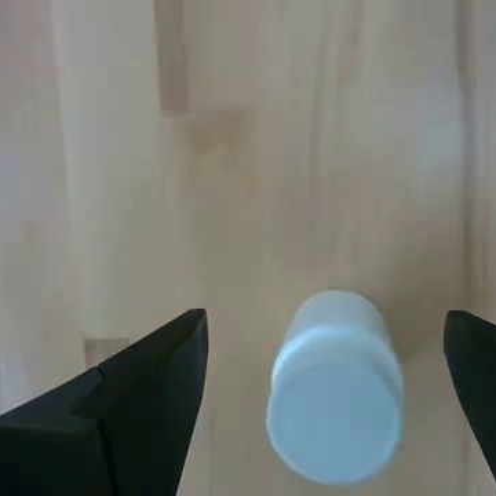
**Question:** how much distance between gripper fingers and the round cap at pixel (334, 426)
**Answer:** 26 millimetres

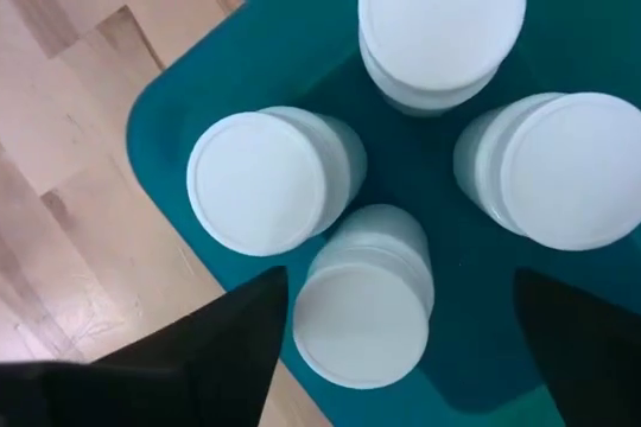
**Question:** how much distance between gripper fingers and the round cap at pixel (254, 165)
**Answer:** 52 millimetres

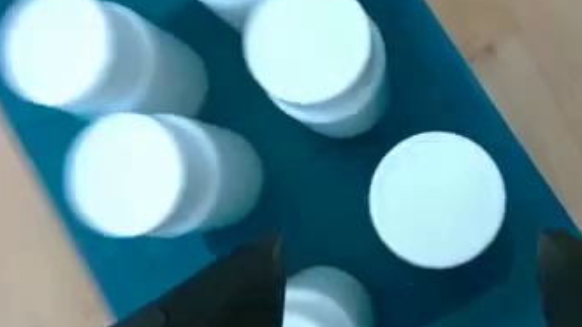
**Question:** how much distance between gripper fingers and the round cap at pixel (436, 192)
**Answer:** 37 millimetres

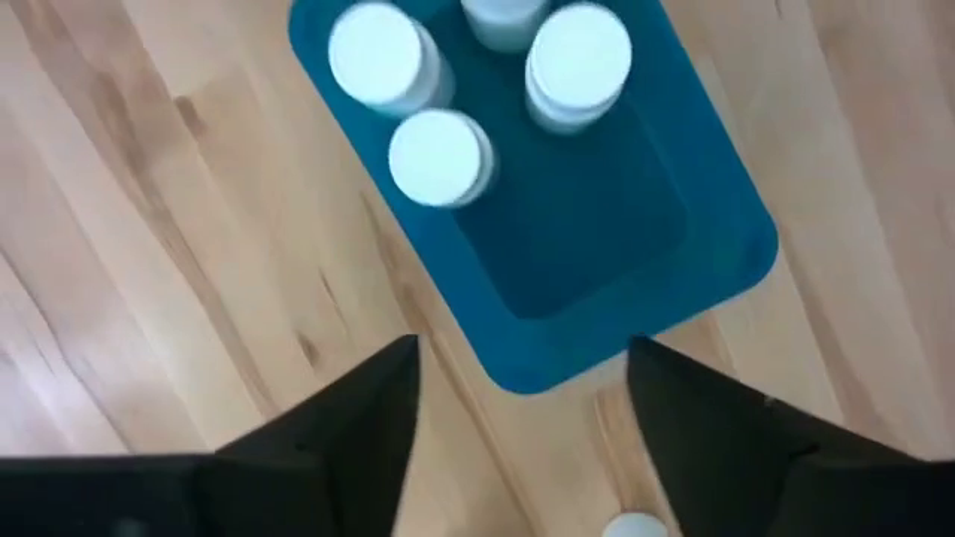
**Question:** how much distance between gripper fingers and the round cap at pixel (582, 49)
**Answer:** 118 millimetres

